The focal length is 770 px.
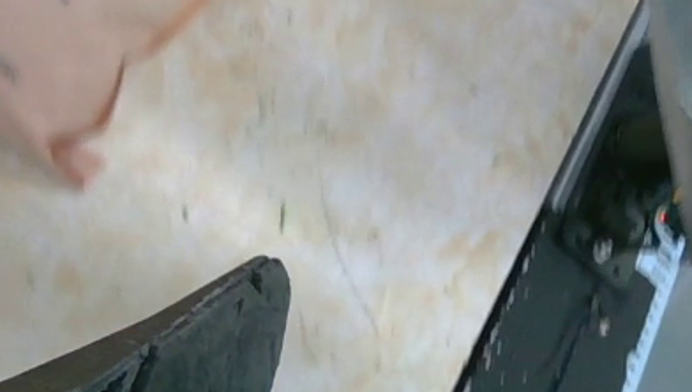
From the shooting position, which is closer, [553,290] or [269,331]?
[269,331]

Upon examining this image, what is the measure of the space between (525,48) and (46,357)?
0.349 metres

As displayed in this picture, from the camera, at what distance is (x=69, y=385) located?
0.306ft

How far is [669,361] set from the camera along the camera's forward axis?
53.7cm

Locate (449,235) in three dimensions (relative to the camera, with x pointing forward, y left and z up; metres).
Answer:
(0.474, -0.065, -0.025)

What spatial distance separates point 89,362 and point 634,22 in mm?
578

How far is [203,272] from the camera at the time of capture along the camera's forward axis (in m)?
0.406

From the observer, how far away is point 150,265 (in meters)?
0.395

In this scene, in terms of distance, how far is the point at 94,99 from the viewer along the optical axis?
1.132 ft

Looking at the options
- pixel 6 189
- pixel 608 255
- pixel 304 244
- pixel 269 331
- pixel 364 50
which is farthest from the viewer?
pixel 608 255

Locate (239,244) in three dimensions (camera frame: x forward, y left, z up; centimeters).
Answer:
(41.6, 5.3, -2.5)

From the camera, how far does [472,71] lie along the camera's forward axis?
50.4cm

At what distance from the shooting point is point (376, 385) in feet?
1.432

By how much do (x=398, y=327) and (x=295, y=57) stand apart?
0.166 metres

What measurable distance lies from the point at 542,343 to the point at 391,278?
119 mm

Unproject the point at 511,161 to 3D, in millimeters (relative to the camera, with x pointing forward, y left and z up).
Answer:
(506, -112, 23)

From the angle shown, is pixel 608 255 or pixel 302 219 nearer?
pixel 302 219

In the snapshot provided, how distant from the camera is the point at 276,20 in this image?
17.55 inches

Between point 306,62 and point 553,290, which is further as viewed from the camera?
point 553,290

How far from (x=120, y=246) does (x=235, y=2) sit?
0.145 meters

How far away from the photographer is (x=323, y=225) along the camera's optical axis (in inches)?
17.28

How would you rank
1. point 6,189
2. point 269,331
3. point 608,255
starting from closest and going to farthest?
point 269,331 < point 6,189 < point 608,255

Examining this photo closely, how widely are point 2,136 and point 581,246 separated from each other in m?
0.345
